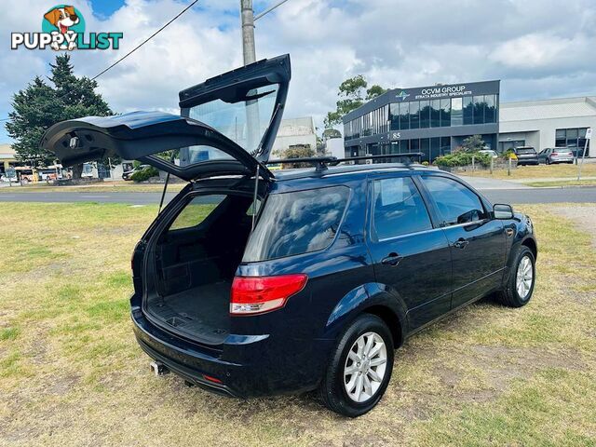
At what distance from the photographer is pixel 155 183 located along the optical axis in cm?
3366

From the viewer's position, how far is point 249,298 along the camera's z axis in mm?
2576

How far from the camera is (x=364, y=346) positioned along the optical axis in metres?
3.03

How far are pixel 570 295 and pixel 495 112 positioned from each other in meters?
44.1

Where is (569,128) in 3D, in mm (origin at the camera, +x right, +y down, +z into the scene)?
(31511, -10972, 51156)

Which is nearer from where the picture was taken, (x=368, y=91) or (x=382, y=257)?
(x=382, y=257)

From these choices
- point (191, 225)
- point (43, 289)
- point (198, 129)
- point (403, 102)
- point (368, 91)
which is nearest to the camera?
point (198, 129)

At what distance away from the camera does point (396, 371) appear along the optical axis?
11.8 ft

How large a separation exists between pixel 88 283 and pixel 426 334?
492 cm

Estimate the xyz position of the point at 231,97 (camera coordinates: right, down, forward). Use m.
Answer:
(-0.58, -1.10, 3.84)

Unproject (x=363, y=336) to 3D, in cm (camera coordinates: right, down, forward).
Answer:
(45, 77, 301)

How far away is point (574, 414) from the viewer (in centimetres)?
292

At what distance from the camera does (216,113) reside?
13.0 ft

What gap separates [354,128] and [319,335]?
65.5 metres

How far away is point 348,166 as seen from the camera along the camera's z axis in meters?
3.54

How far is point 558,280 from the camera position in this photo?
5680mm

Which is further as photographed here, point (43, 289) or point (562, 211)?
point (562, 211)

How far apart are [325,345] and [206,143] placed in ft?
4.73

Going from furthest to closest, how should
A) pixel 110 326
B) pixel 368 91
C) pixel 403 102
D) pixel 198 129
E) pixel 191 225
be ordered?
pixel 368 91
pixel 403 102
pixel 110 326
pixel 191 225
pixel 198 129

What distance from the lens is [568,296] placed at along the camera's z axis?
509cm

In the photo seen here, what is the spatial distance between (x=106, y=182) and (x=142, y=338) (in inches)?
1765

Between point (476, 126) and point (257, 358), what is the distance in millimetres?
47070

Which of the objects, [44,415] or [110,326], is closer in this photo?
[44,415]
